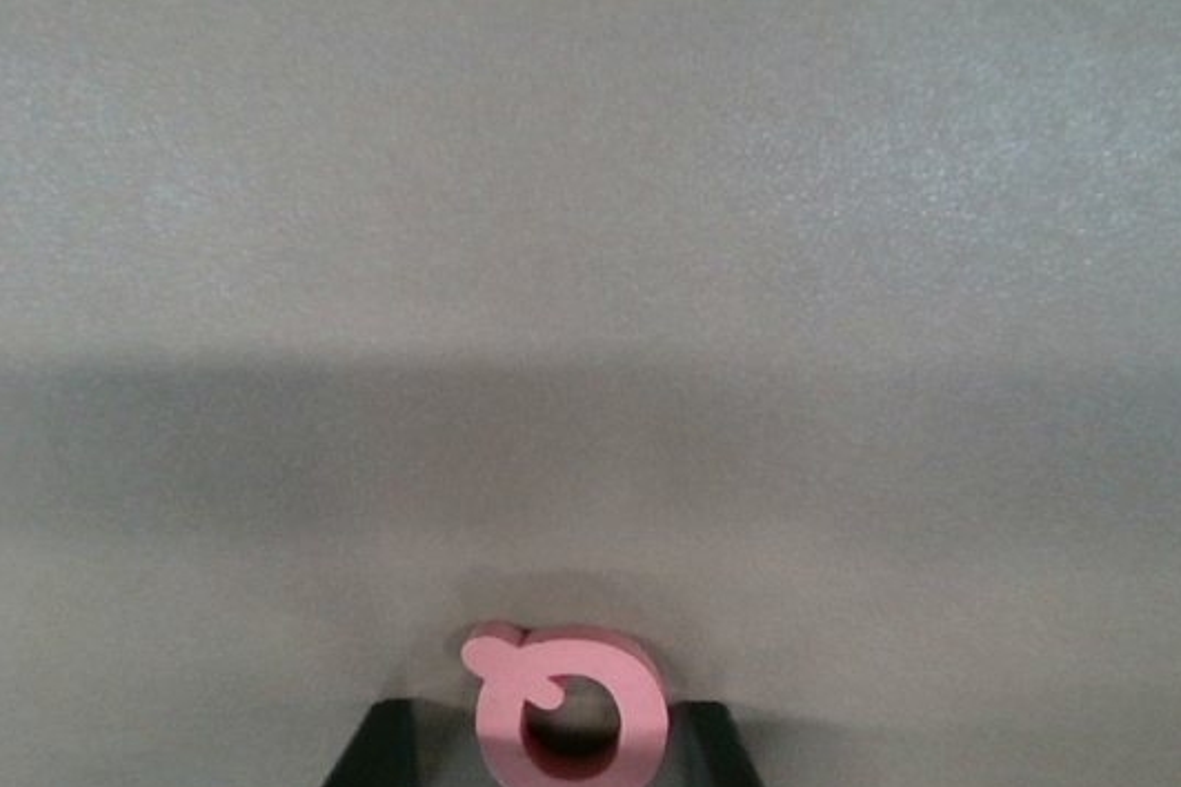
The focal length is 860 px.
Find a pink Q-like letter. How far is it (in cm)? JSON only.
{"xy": [526, 668], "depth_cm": 14.5}
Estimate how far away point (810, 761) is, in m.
0.155
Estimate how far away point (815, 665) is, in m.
0.152
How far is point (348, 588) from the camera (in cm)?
15.3
